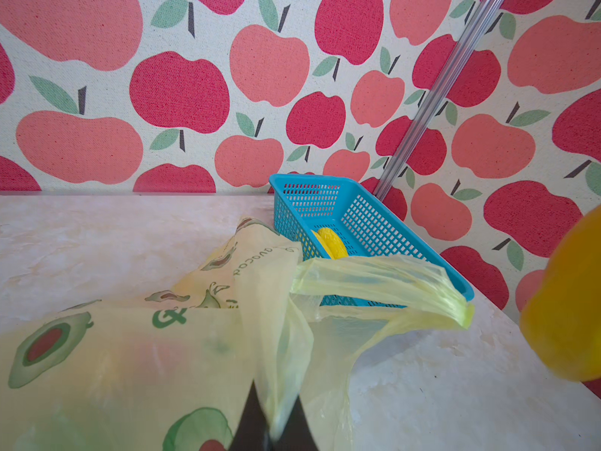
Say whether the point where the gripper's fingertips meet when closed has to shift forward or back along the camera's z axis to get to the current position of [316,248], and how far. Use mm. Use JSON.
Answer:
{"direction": "forward", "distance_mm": 302}

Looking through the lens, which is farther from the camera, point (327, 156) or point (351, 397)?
point (327, 156)

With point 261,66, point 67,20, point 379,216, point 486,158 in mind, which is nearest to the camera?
point 67,20

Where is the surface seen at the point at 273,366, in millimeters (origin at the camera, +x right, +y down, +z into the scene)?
(-9, 43, 83)

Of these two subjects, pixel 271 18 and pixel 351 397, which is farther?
pixel 271 18

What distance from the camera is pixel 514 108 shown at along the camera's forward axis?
661 millimetres

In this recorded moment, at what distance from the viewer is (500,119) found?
68.3 cm

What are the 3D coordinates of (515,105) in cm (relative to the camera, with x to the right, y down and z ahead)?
(50.8, -27.0, 65.9)

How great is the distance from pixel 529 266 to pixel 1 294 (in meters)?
0.974

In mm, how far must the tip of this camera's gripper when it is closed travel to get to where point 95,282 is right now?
358

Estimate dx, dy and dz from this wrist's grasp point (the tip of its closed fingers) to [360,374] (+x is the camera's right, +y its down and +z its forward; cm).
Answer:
(9.4, 15.2, 28.4)

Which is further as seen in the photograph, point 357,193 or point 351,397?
point 357,193

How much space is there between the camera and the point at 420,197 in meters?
0.860

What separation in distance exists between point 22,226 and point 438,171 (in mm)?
966

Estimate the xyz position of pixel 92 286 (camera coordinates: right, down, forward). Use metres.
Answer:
(-0.285, 0.078, 0.317)

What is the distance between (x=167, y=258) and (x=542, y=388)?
2.264 feet

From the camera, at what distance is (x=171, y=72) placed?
0.431m

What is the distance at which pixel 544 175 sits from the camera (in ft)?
2.056

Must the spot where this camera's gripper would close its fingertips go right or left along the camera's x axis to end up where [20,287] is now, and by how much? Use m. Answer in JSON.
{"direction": "left", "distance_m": 0.341}

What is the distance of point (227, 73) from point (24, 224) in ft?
1.367

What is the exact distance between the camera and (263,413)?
0.066m

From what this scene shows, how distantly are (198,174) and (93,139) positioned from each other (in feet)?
0.674

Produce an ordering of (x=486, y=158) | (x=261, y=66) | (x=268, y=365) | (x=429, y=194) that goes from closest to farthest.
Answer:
(x=268, y=365) → (x=261, y=66) → (x=486, y=158) → (x=429, y=194)

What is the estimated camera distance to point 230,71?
48.4cm

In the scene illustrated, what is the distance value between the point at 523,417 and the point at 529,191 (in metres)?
0.449

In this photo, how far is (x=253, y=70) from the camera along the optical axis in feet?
1.659

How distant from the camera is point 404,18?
0.614m
